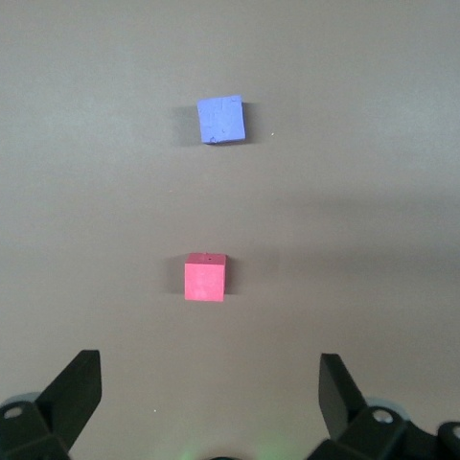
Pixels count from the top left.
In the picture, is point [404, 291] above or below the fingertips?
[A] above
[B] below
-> [A]
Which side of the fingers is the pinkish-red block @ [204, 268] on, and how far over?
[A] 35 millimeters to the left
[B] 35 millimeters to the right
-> [A]
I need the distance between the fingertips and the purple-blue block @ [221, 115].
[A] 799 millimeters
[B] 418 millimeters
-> [B]
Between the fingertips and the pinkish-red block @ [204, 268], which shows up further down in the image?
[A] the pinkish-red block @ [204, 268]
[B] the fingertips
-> [B]
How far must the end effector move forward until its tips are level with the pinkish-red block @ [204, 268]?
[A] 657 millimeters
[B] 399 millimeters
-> [B]
